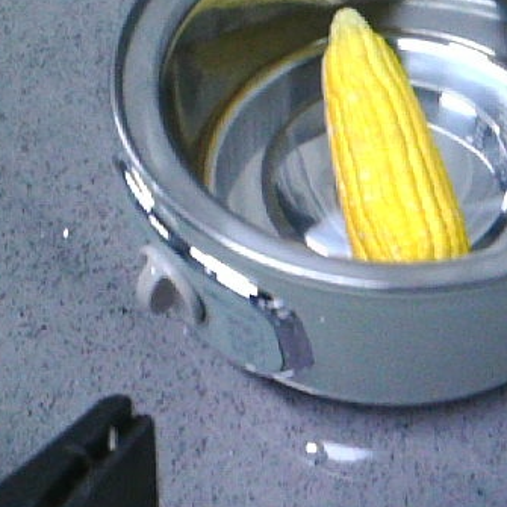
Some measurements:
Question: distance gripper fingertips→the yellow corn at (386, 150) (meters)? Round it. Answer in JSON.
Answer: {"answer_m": 0.23}

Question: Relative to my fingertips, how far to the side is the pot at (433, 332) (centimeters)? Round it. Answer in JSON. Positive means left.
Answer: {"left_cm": -3}

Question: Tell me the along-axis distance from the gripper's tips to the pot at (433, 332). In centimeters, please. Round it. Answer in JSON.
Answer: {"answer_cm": 14}

